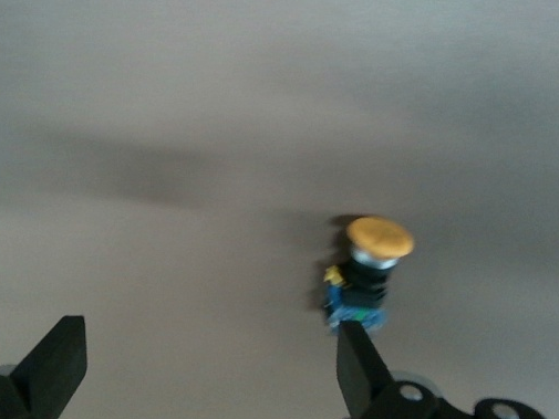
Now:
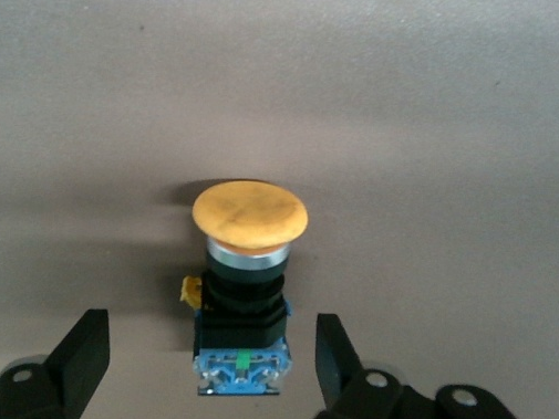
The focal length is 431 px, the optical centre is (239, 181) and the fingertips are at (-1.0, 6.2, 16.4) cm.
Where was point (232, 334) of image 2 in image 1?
[355, 300]
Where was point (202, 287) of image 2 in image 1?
[342, 272]
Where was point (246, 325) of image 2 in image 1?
[364, 297]
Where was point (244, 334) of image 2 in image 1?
[362, 301]
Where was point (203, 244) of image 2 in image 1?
[348, 249]
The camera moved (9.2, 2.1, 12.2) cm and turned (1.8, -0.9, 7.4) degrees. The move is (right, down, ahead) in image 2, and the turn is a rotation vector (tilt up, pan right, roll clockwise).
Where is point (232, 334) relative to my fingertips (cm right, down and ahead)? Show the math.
Match in image 1: (355, 300)
Lens distortion: small
Corrected for the turn = (355, 300) rotated by (-1.8, 0.9, -7.4) degrees = (379, 299)
Parallax in x = 379 - 232 = 147 px
Pixels from centre = 379 - 239 = 140 px
Depth = (focal length * move right - pixels from centre * move ahead) / parallax = (431 * 9.2 - 140 * 12.2) / 147 = (3965.2 - 1708) / 147 = 2257.2 / 147 = 15.4 cm
Right of the camera = (x - centre x) * depth / focal length = (232 - 239) * 15.4 / 431 = -0.3 cm
Down from the camera = (y - centre y) * depth / focal length = (334 - 181) * 15.4 / 431 = 5.5 cm
From the fingertips = (right, down, depth) - fingertips = (-0.3, 5.5, 15.4) - (-1.0, 6.2, 16.4) = (0.7, -0.7, -1.0) cm
Between the fingers? yes
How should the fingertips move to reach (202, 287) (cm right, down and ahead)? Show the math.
Match in image 1: (342, 272)
Lens distortion: small
Corrected for the turn = (342, 272) rotated by (-1.8, 0.9, -7.4) degrees = (362, 272)
Parallax in x = 362 - 202 = 160 px
Pixels from centre = 362 - 239 = 123 px
Depth = (focal length * move right - pixels from centre * move ahead) / parallax = (431 * 9.2 - 123 * 12.2) / 160 = (3965.2 - 1500.6) / 160 = 2464.6 / 160 = 15.4 cm
Right of the camera = (x - centre x) * depth / focal length = (202 - 239) * 15.4 / 431 = -1.3 cm
Down from the camera = (y - centre y) * depth / focal length = (287 - 181) * 15.4 / 431 = 3.8 cm
From the fingertips = (right, down, depth) - fingertips = (-1.3, 3.8, 15.4) - (-1.0, 6.2, 16.4) = (-0.3, -2.4, -1.0) cm
Between the fingers? no
